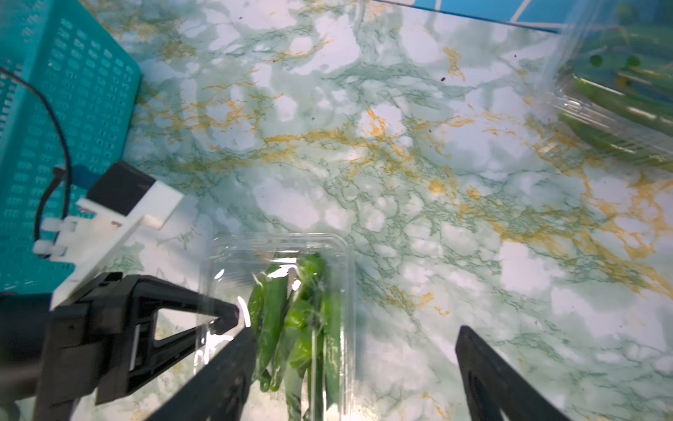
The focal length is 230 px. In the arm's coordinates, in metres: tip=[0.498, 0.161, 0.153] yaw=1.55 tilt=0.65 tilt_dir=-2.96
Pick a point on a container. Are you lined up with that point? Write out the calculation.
Container: at (279, 262)
Where the gripper would land, going straight down: (370, 288)
Error right in the picture ≈ -0.096 m
Error up in the picture ≈ 0.021 m
Picture right, in the arm's axes = (cos(yaw), sin(yaw)) = (cos(1.55), sin(1.55)) = (0.021, 1.000)
Picture up, in the arm's axes = (-sin(yaw), cos(yaw)) = (-1.000, 0.021)
Move = error right × picture right + error up × picture up = -0.096 × (0.021, 1.000) + 0.021 × (-1.000, 0.021) = (-0.023, -0.096) m
Target = tip + move = (0.498, 0.161) + (-0.023, -0.096) = (0.475, 0.065) m
Distance to move = √((-0.023)² + (-0.096)²) = 0.099 m
Lined up (within 0.02 m)? 0.099 ≥ 0.02, so no
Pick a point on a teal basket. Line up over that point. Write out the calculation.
Teal basket: at (89, 60)
Where the gripper would land, going straight down: (370, 288)
Error right in the picture ≈ -0.308 m
Error up in the picture ≈ 0.225 m
Picture right, in the arm's axes = (cos(yaw), sin(yaw)) = (cos(1.55), sin(1.55)) = (0.021, 1.000)
Picture up, in the arm's axes = (-sin(yaw), cos(yaw)) = (-1.000, 0.021)
Move = error right × picture right + error up × picture up = -0.308 × (0.021, 1.000) + 0.225 × (-1.000, 0.021) = (-0.231, -0.303) m
Target = tip + move = (0.498, 0.161) + (-0.231, -0.303) = (0.267, -0.142) m
Distance to move = √((-0.231)² + (-0.303)²) = 0.381 m
Lined up before moving (within 0.02 m)? 0.381 ≥ 0.02, so no
